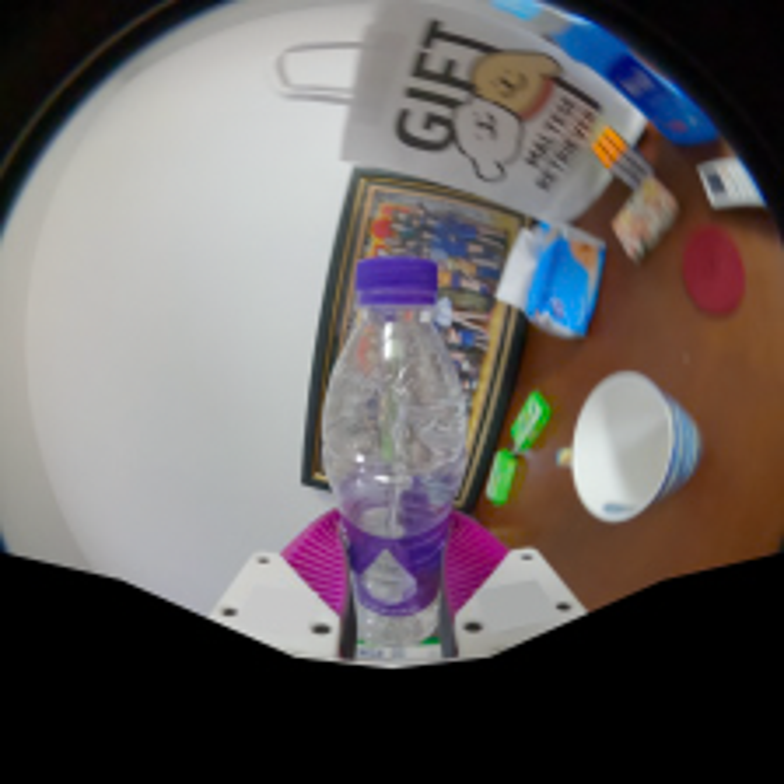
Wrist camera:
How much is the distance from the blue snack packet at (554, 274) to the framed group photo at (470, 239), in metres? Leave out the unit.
0.192

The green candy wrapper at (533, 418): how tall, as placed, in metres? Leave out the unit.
0.023

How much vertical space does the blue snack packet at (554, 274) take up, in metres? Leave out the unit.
0.109

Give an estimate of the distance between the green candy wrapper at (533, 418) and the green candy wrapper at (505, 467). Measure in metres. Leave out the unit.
0.102

